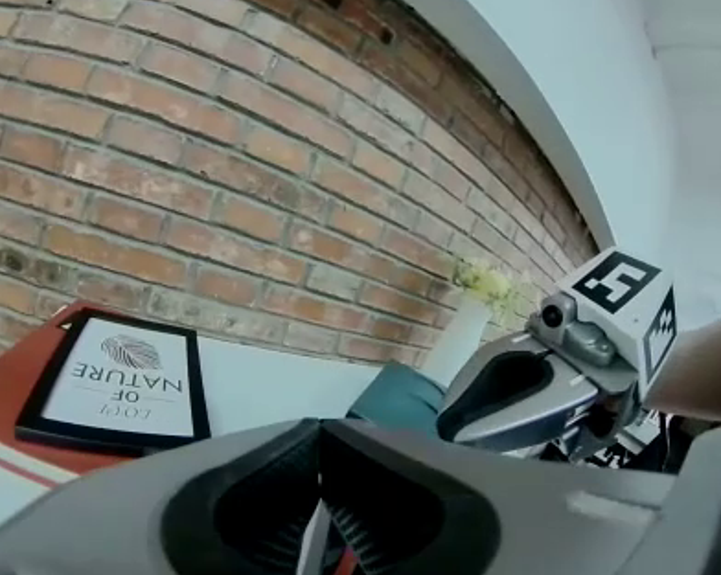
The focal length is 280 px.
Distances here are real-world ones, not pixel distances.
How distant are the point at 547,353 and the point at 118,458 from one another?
33.5 cm

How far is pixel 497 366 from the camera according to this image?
8.63 inches

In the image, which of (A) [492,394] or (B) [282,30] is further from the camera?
(B) [282,30]

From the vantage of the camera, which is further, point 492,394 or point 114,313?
point 114,313

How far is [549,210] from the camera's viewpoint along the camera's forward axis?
84.4cm

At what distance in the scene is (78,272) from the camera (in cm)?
29.0

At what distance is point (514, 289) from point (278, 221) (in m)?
0.46

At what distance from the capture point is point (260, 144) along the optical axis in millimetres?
380

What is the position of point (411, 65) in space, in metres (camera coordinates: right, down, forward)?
(0.112, -0.427, 0.457)

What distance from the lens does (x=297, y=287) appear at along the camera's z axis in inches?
19.22

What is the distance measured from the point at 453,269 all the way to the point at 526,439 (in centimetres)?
55.2

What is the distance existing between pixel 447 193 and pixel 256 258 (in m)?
0.43

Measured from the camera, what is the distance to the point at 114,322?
26.0 cm

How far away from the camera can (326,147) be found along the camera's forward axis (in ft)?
1.42

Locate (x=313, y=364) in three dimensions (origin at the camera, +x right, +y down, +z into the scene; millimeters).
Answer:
(-89, 152, 528)

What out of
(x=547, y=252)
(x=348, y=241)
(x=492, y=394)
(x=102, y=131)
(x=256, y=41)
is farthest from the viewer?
(x=547, y=252)

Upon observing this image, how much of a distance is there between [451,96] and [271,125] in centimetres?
39.7

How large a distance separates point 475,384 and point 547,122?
66.6 cm

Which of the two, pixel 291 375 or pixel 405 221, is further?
pixel 405 221

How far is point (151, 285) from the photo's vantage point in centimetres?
35.8

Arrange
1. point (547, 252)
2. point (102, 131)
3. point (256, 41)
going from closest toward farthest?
1. point (102, 131)
2. point (256, 41)
3. point (547, 252)

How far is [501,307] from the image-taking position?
54.2 centimetres

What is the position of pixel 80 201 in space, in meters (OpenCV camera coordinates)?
(-0.395, -0.128, 0.266)
